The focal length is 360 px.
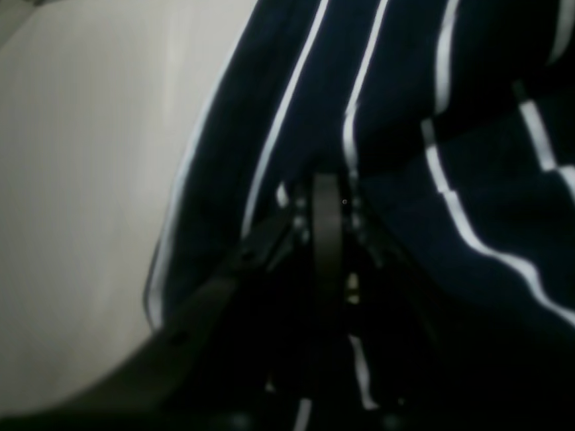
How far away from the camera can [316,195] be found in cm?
10.2

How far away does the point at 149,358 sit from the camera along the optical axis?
6.1 centimetres

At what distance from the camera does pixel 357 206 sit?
3.86 inches

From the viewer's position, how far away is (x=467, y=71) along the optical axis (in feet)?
0.406

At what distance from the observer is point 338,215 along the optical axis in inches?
3.82

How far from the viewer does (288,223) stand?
0.314ft

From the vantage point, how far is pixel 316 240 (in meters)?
0.095
